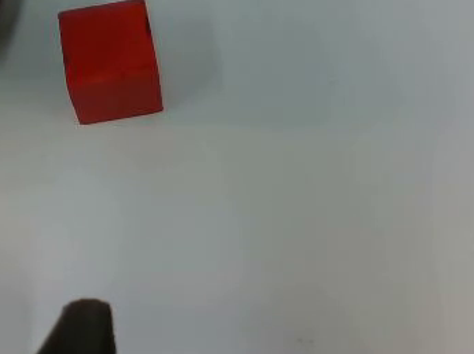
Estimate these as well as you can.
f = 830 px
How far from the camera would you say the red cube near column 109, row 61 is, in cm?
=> 44.6 centimeters.
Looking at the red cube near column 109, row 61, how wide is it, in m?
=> 0.049 meters.
